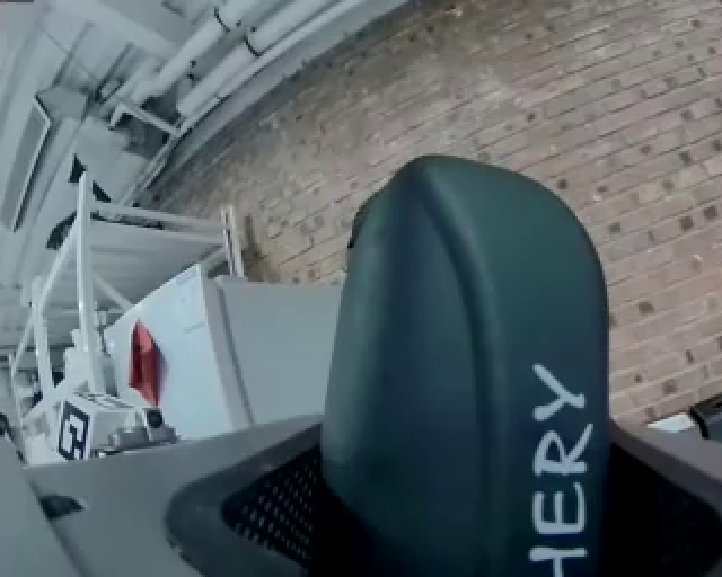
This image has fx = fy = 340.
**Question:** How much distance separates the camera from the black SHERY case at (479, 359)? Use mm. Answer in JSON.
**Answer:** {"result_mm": 65}

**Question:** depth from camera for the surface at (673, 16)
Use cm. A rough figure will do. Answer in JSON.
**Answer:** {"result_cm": 58}

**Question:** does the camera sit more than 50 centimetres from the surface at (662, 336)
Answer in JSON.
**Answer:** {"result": true}

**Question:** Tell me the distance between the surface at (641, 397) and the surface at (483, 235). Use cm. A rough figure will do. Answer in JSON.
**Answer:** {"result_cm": 102}

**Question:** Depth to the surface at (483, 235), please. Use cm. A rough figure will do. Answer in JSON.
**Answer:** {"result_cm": 7}

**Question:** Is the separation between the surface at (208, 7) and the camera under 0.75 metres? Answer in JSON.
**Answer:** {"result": false}

